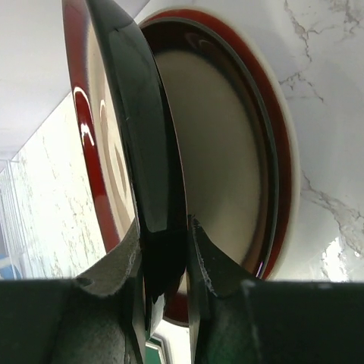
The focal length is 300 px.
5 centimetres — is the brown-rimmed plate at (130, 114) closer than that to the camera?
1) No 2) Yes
1)
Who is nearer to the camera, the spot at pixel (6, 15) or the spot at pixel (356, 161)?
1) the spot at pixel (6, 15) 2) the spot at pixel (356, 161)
2)
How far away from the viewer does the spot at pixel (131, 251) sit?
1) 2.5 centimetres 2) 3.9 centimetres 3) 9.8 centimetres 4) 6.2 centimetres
3)
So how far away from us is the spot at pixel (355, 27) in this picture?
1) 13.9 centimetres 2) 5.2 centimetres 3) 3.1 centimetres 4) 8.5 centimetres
1)
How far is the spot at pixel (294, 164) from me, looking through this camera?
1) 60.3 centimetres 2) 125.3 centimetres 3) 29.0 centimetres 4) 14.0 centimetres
4)
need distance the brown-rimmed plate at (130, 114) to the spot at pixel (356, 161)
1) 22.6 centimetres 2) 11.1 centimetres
2)
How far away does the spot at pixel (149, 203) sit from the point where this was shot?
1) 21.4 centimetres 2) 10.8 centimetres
2)
